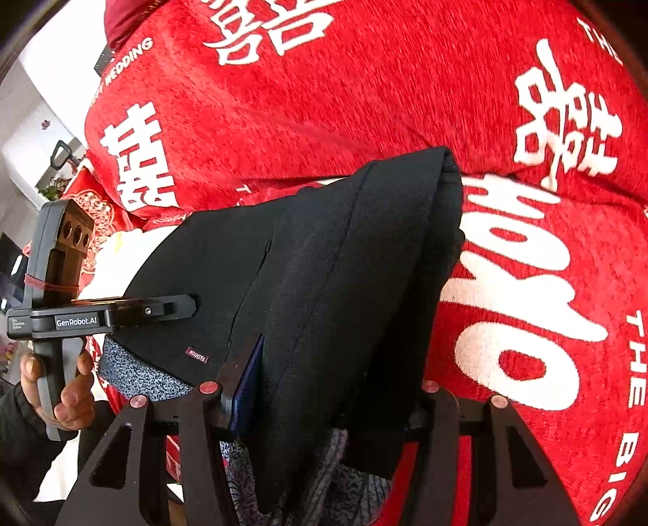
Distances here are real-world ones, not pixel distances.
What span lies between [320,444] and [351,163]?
341 mm

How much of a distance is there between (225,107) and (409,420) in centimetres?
45.5

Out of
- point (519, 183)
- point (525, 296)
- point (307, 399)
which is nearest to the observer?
point (307, 399)

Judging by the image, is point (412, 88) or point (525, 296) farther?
point (412, 88)

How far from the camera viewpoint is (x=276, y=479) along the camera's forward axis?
68mm

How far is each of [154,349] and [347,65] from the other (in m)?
0.361

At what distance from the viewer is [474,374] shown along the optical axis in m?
0.149

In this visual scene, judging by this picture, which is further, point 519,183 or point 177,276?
point 519,183

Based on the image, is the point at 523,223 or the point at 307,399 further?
the point at 523,223

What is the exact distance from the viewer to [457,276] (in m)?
0.205

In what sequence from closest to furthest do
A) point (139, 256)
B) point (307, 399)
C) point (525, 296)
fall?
point (307, 399) < point (525, 296) < point (139, 256)

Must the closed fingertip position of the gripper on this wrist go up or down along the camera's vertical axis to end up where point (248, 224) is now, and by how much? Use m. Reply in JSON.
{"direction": "up", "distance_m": 0.078}

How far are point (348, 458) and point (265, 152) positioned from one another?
0.407 m

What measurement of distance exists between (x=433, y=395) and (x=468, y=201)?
0.891 feet

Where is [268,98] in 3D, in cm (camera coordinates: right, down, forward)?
(-7.0, -25.0, 28.0)

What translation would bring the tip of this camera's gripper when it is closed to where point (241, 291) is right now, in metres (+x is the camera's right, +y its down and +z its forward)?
(-0.051, -0.026, 0.030)

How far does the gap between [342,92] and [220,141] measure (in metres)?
0.250

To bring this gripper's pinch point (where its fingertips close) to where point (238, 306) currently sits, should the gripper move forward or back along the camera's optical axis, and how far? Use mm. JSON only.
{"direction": "forward", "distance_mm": 24}

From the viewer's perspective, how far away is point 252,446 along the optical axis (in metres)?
0.079

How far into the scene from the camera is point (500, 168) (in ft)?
0.797

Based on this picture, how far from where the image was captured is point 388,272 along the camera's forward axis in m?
0.078

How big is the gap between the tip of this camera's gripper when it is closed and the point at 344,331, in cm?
5.4

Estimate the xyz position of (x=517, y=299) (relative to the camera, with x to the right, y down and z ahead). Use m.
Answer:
(0.175, 0.021, 0.165)

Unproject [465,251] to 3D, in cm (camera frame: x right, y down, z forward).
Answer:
(14.9, -2.5, 21.7)

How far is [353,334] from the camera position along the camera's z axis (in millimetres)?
78

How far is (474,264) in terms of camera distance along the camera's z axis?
205 millimetres

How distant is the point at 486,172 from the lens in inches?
10.93
